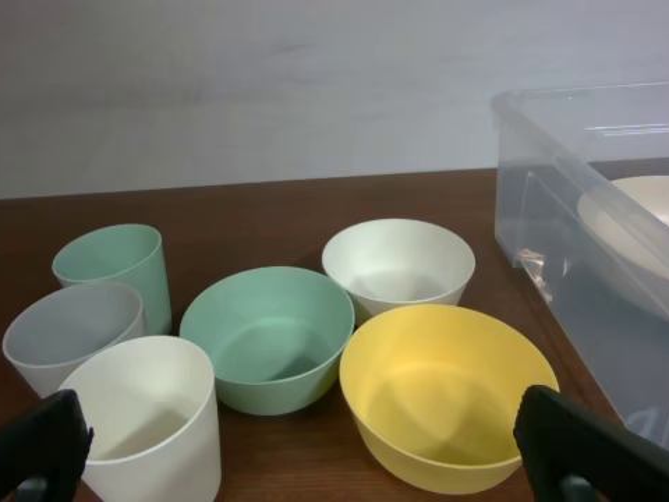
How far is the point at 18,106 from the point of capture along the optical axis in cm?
56.0

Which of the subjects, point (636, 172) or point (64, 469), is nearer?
point (64, 469)

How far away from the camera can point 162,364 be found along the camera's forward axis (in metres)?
0.245

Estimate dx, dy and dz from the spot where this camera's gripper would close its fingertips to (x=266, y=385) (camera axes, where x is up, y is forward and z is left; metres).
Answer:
(-0.044, 0.165, 0.033)

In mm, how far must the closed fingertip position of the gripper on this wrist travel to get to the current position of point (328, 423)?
209

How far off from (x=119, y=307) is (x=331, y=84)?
0.391 m

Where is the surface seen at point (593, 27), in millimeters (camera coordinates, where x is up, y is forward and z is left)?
(259, 539, -299)

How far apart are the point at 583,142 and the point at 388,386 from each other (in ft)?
0.987

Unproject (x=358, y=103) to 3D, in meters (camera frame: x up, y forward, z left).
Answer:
(0.186, 0.574, -0.030)

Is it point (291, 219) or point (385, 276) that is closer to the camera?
point (385, 276)

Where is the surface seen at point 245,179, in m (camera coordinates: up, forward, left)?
(0.099, 0.621, 0.123)

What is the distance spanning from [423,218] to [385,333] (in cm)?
23.6

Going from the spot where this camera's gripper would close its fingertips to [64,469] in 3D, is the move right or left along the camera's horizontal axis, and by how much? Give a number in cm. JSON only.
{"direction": "left", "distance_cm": 4.5}

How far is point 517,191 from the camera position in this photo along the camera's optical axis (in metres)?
0.392

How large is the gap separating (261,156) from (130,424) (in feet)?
1.383

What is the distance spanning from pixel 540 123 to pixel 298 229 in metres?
0.257

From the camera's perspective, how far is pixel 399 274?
0.419m

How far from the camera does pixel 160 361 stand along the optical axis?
0.801 feet

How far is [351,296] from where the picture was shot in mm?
332

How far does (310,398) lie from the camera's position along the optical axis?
0.931 feet

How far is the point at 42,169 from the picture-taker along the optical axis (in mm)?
603

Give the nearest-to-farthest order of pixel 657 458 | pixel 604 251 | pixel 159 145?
pixel 657 458
pixel 604 251
pixel 159 145

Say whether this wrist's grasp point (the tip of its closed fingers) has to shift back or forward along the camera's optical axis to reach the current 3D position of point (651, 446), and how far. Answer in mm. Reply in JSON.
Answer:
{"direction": "back", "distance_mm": 26}

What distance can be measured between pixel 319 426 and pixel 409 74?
0.435 m

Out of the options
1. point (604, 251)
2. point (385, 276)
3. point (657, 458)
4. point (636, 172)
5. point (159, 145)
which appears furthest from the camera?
point (159, 145)

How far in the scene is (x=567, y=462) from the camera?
8.1cm
